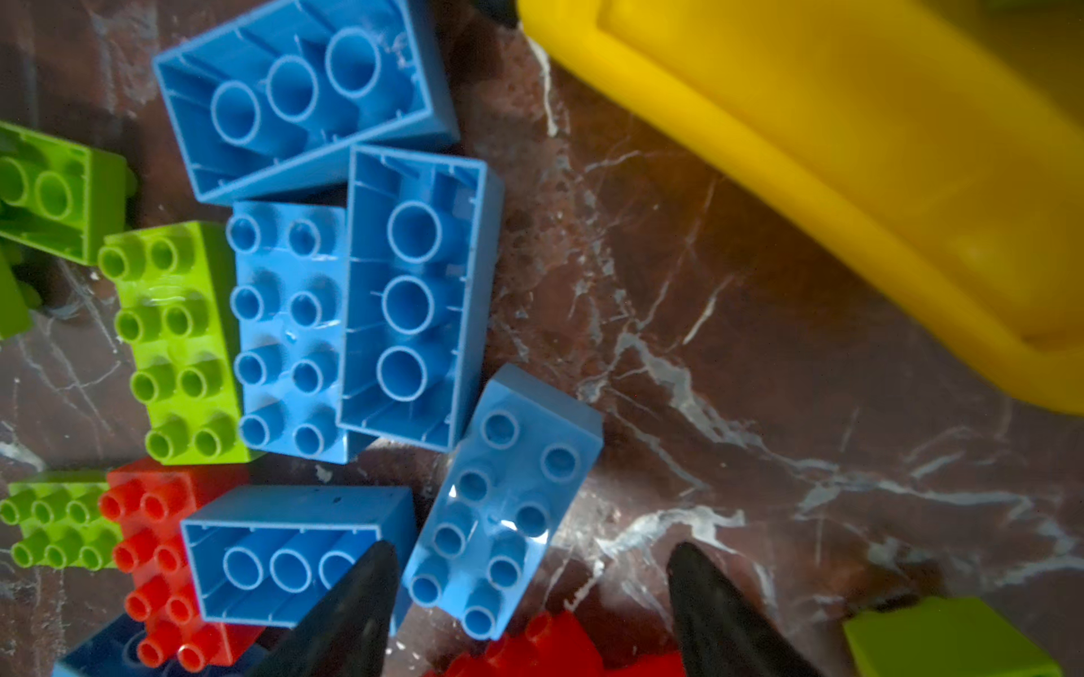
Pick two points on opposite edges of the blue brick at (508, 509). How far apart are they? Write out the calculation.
True span ≈ 3.0 cm
Endpoints: (447, 476), (553, 534)
Span in the image = √((553 − 447)² + (534 − 476)²) = 121 px
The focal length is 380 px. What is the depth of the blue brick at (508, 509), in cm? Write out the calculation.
Distance = focal length × true span ÷ span in the image = 380 × 3.0 ÷ 121 = 9.4 cm
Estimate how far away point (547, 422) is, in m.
0.091
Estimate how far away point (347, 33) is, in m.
0.083
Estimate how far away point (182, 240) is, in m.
0.100
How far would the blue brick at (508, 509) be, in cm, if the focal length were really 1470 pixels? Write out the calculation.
Distance = focal length × true span ÷ span in the image = 1470 × 3.0 ÷ 121 = 36.4 cm
